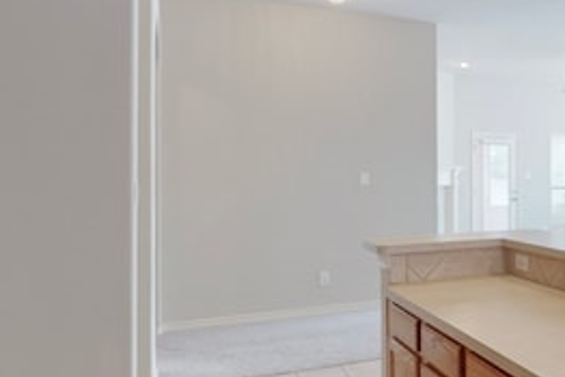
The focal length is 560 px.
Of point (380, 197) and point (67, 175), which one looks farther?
point (380, 197)

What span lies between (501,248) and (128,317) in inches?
64.2

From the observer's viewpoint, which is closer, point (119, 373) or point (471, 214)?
point (119, 373)

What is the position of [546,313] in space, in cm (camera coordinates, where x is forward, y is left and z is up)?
(185, -94, -45)

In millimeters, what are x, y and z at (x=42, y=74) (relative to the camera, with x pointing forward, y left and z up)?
(2352, 826, 424)

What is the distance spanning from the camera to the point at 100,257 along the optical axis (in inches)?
94.7

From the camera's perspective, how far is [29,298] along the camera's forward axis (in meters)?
2.37

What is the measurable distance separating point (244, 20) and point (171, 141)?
4.18ft

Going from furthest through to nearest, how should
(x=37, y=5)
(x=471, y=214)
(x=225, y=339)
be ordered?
(x=471, y=214)
(x=225, y=339)
(x=37, y=5)

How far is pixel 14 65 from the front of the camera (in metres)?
2.34

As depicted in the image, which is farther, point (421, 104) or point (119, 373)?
point (421, 104)

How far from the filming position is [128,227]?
243cm

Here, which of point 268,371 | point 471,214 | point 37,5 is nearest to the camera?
point 37,5

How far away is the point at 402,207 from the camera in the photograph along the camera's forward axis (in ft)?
18.8

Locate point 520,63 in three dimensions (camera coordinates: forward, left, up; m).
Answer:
(7.38, -3.39, 1.78)

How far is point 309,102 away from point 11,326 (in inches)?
143

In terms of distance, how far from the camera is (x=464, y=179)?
8.61 metres

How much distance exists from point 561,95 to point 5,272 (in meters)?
8.99

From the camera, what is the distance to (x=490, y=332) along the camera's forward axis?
168 cm

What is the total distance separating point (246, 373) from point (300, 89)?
264 cm

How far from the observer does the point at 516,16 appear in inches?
204

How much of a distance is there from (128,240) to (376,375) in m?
2.19

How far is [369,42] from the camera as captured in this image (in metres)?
5.58
